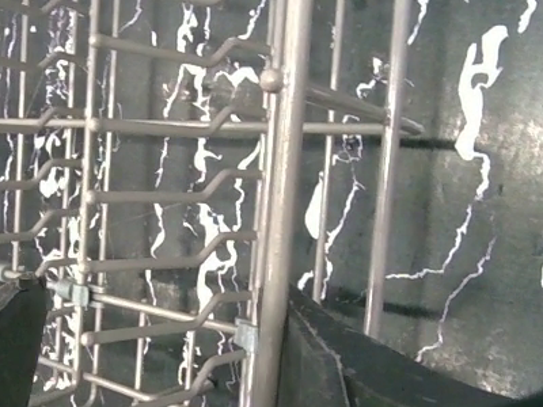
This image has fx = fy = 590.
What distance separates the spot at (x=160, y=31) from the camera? 320 mm
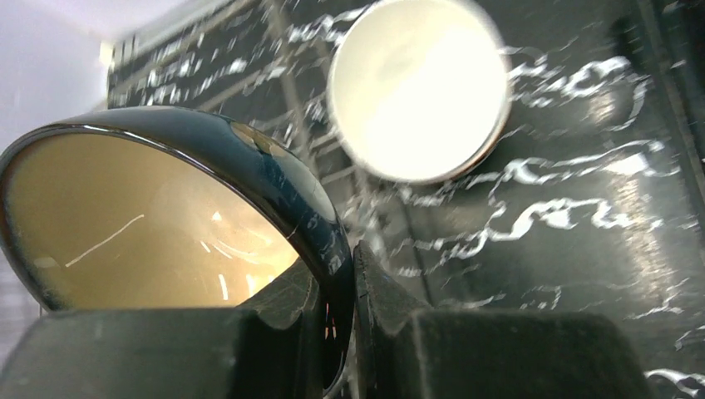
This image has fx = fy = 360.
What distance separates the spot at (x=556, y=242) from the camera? 280 mm
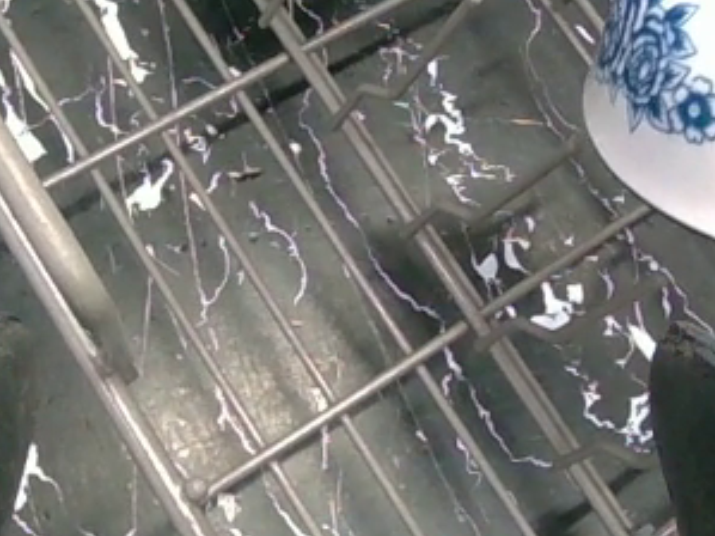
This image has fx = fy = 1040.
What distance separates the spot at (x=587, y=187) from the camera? 395 mm
